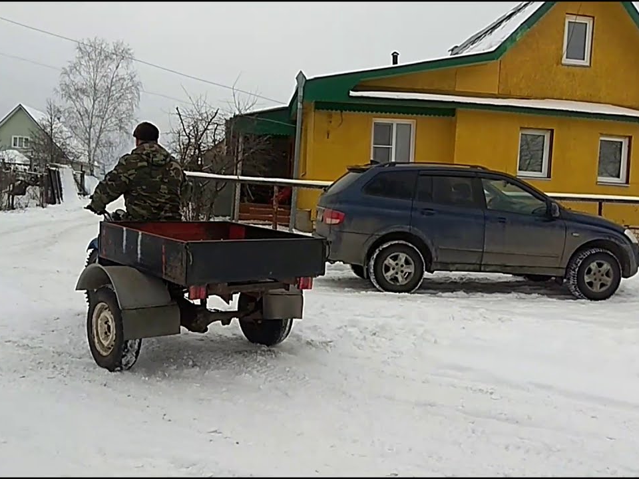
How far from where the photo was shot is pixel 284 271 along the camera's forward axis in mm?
5275

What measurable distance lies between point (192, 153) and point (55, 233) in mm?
3481

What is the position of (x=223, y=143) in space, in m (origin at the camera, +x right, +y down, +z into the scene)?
(-2.21, -2.23, 16.01)

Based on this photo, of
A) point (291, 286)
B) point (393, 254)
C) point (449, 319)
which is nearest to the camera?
point (291, 286)

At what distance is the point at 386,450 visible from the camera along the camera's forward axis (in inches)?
158

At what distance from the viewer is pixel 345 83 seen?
550 inches

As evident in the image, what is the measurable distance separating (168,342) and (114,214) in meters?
1.42

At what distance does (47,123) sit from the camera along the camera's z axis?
39.5 m

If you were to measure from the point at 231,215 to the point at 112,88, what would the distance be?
6.33 meters

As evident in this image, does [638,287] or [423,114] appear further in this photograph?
[423,114]

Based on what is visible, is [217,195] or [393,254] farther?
[217,195]

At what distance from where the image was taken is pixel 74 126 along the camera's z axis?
125 ft

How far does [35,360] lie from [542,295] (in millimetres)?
6370

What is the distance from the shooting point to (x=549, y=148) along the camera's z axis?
1597 cm

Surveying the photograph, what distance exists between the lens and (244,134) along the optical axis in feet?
52.5

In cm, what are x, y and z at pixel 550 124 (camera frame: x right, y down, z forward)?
(514, -258, 1574)

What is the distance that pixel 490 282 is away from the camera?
10.1 m

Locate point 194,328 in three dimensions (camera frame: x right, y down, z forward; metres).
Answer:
(-0.99, 0.71, 5.50)

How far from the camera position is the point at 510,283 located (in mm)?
10096

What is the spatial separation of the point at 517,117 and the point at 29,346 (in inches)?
490

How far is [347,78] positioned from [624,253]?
685 cm

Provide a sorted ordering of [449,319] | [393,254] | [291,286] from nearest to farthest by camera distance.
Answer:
[291,286] < [449,319] < [393,254]
